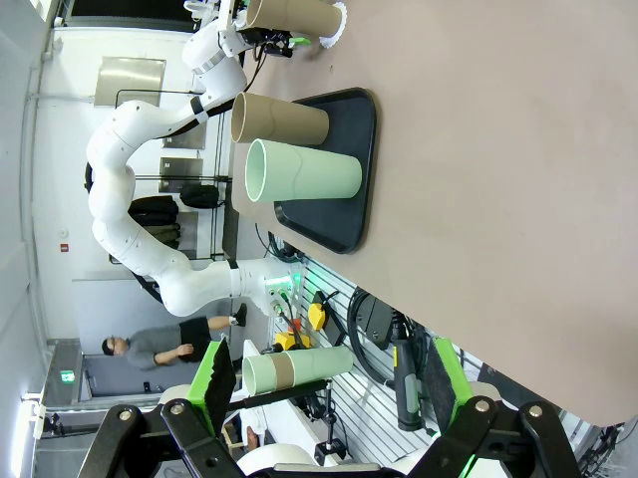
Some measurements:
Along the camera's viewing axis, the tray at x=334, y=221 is 60.6 centimetres out.
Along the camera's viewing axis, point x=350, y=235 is 56.7 centimetres out.
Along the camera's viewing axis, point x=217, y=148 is 424.4 centimetres out.
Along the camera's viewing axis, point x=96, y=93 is 330.8 centimetres out.
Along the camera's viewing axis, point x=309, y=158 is 48.4 centimetres out.
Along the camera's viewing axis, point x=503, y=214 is 32.9 centimetres out.
